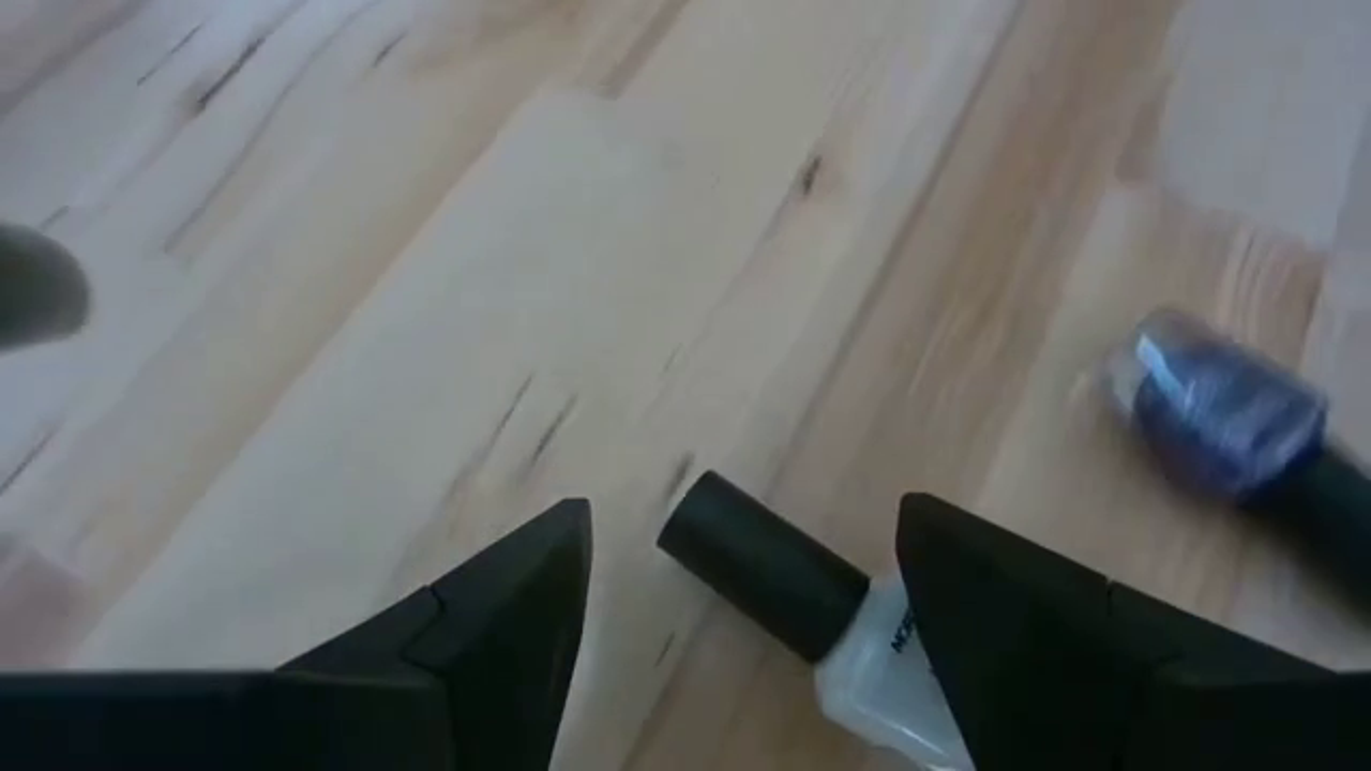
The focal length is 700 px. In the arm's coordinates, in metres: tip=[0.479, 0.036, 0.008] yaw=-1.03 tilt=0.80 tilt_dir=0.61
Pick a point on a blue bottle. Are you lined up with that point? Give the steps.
Blue bottle: pixel (1217, 412)
Going straight down, the gripper lands at: (754, 524)
Error right in the picture ≈ 0.078 m
Error up in the picture ≈ 0.016 m
Picture right, in the arm's axes = (cos(yaw), sin(yaw)) = (cos(-1.03), sin(-1.03)) = (0.515, -0.857)
Picture up, in the arm's axes = (-sin(yaw), cos(yaw)) = (0.857, 0.515)
Move = error right × picture right + error up × picture up = 0.078 × (0.515, -0.857) + 0.016 × (0.857, 0.515) = (0.054, -0.059) m
New position = tip + move = (0.479, 0.036) + (0.054, -0.059) = (0.533, -0.023) m
Length of the move = √(0.054² + (-0.059)²) = 0.080 m
Lined up (within 0.02 m)? 0.080 ≥ 0.02, so no
